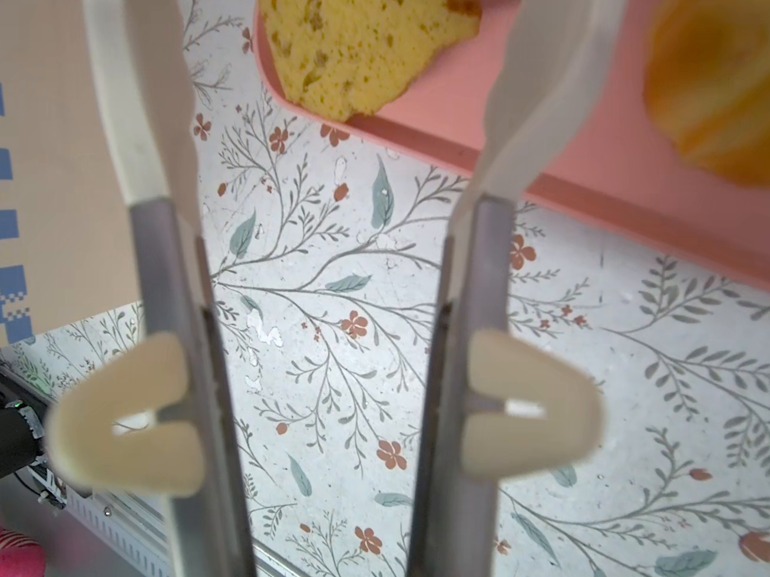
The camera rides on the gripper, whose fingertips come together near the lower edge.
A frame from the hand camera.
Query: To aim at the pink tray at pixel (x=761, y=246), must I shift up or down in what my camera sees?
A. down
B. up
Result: B
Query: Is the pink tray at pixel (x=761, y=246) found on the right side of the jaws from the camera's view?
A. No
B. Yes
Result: B
